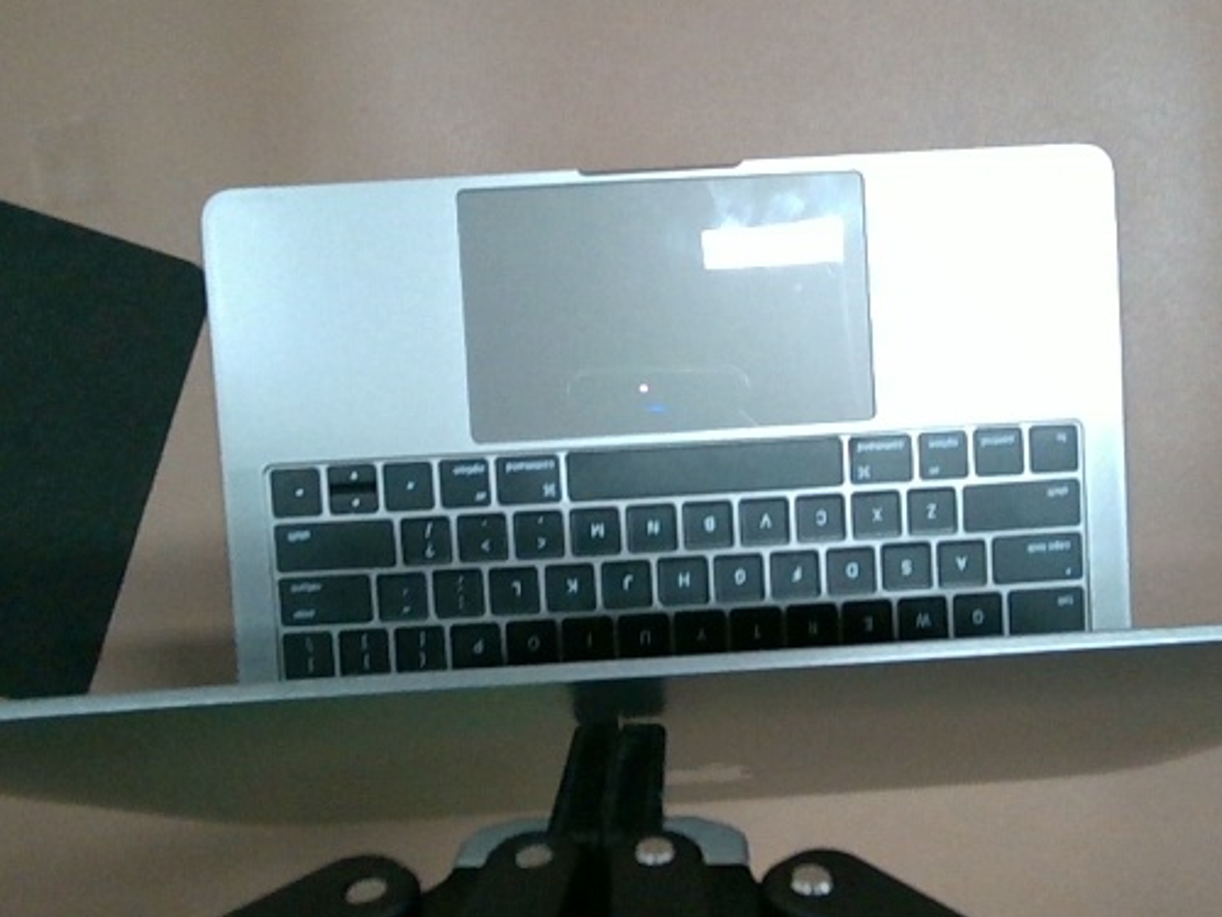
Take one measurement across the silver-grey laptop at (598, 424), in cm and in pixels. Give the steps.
True size ≈ 29.9 cm
Edge pixels: (223, 445), (1121, 395)
Size in pixels = √((1121 - 223)² + (445 - 395)²) = 899 px
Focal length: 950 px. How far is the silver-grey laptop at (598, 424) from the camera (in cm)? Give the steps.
Depth = focal length · true size / size in pixels = 950 · 29.9 / 899 = 31.6 cm
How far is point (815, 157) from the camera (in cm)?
31.4
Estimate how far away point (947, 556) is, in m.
0.32
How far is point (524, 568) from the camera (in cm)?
31.4
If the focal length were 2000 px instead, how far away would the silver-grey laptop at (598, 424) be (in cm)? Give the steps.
Depth = focal length · true size / size in pixels = 2000 · 29.9 / 899 = 66.5 cm
